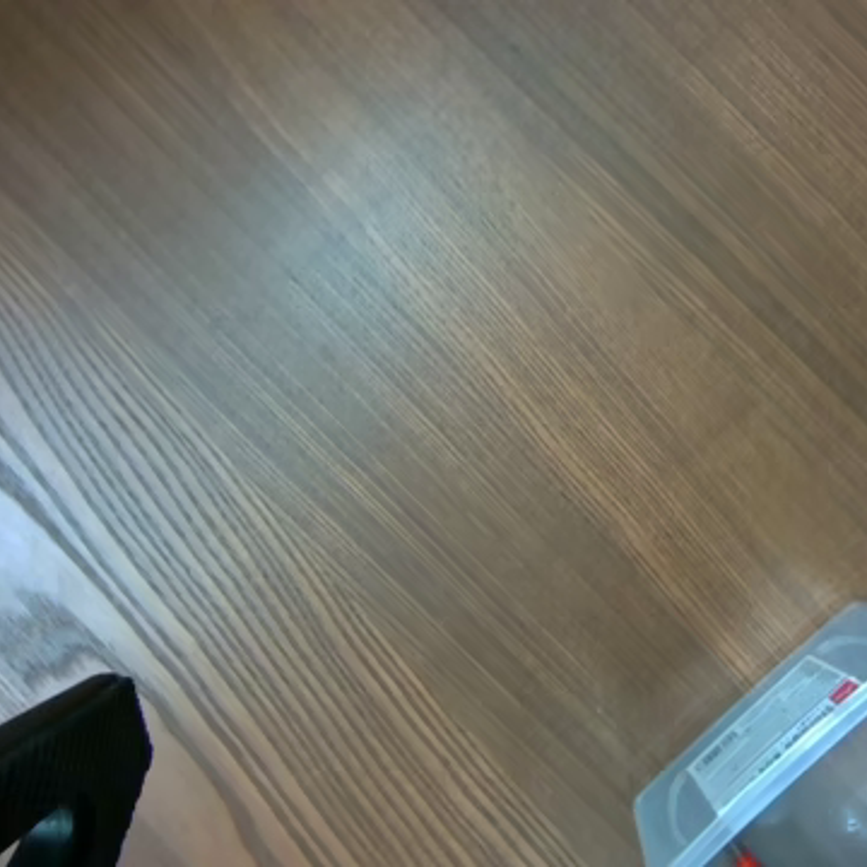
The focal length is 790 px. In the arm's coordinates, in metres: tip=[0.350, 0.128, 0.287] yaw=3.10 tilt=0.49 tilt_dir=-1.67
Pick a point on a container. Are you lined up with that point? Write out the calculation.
Container: at (769, 793)
Spot straight below the gripper: (501, 519)
Gap right in the picture ≈ 0.103 m
Gap up in the picture ≈ -0.097 m
Picture right, in the arm's axes = (cos(yaw), sin(yaw)) = (cos(3.10), sin(3.10)) = (-0.999, 0.042)
Picture up, in the arm's axes = (-sin(yaw), cos(yaw)) = (-0.042, -0.999)
Move = gap right · picture right + gap up · picture up = 0.103 · (-0.999, 0.042) + (-0.097) · (-0.042, -0.999) = (-0.099, 0.101) m
Target = tip + move = (0.350, 0.128) + (-0.099, 0.101) = (0.251, 0.229) m
Length of the move = √((-0.099)² + 0.101²) = 0.141 m
Lined up (within 0.02 m)? 0.141 ≥ 0.02, so no
